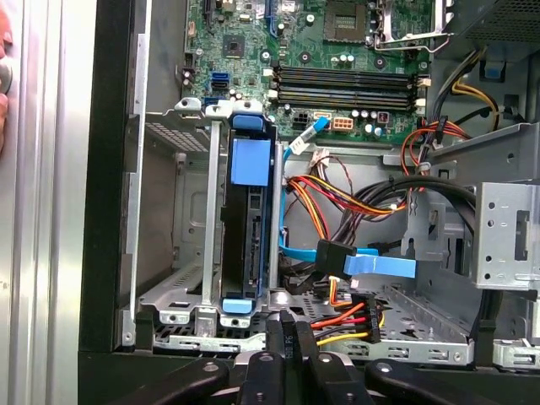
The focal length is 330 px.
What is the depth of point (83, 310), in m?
0.176
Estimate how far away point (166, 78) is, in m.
0.293
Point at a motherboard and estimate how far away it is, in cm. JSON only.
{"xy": [302, 56], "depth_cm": 33.4}
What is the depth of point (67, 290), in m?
0.351
